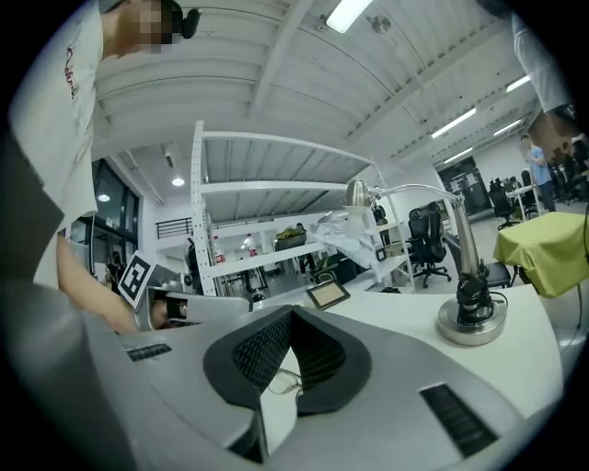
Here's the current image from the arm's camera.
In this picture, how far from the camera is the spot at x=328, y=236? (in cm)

88.6 centimeters

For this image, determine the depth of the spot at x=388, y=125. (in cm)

206.9 centimeters

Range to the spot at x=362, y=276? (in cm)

118.9 centimeters

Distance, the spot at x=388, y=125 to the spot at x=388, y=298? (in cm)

337.1 centimeters

